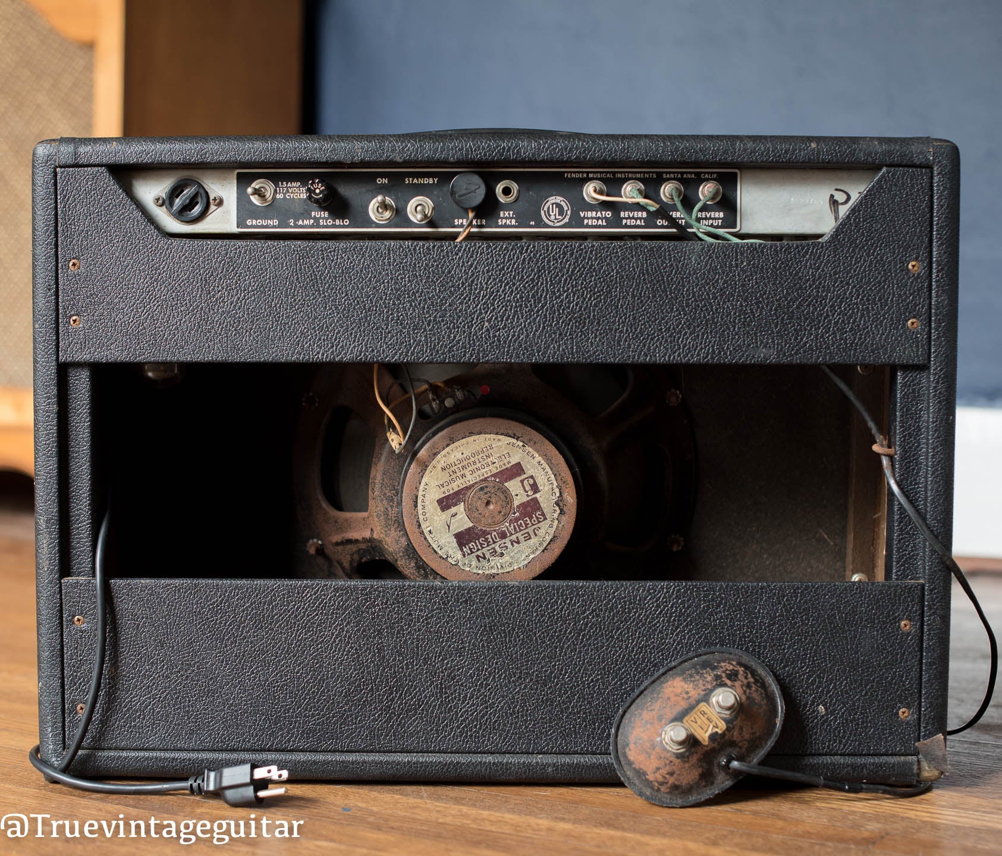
how far is the rusty speaker metal at (497,475) from the spot at pixel (323,596) in real life
(Unit: cm) Use a full sentence.
Answer: The rusty speaker metal at (497,475) lies at a distance from the spot at pixel (323,596) of about 15.9 centimetres.
Determine the distance from the spot at pixel (57,157) to the speaker label at (488,504). (Unit: cm) Use a full sentence.
Answer: The spot at pixel (57,157) and the speaker label at (488,504) sit about 37.2 centimetres from each other.
Could you check if the rusty speaker metal at (497,475) is closer to the camera than 200 centimetres?
Answer: Yes.
The speaker label at (488,504): more than 50 centimetres from the lens or not?
Answer: Yes.
distance camera the spot at pixel (323,596)
(Unit: cm) Use a full sentence.
Answer: Seen from the camera, the spot at pixel (323,596) lies at a depth of 91.6 centimetres.
Does the gap between the lens and the spot at pixel (113,660) exceed 200 centimetres?
Answer: No.
Give me the range from the camera to the spot at pixel (131,201). (Unit: cm) Use a full sentence.
Answer: The depth of the spot at pixel (131,201) is 90.6 centimetres.
distance from camera to the spot at pixel (57,157) (cm)? Use a full sentence.
Answer: In camera coordinates, the spot at pixel (57,157) has a depth of 90.9 centimetres.
